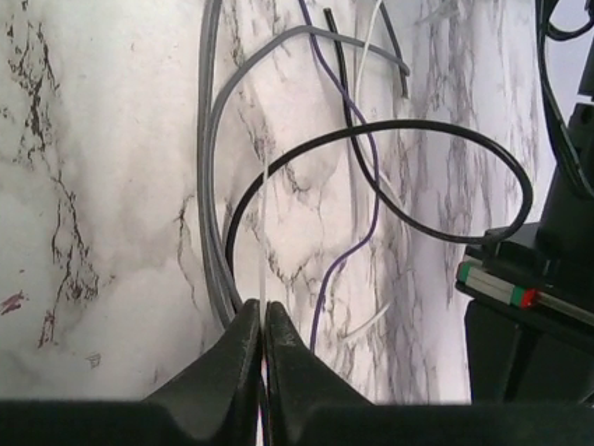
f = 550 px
For this photo, is pixel (383, 181) or pixel (58, 77) closer to the camera?
A. pixel (58, 77) B. pixel (383, 181)
A.
what is distance of pixel (429, 365) to the camera
A. 48.9 cm B. 32.2 cm
B.
Find the distance between pixel (545, 394) and the camera.
A. 19.4 cm B. 42.1 cm C. 9.0 cm D. 91.1 cm
A.
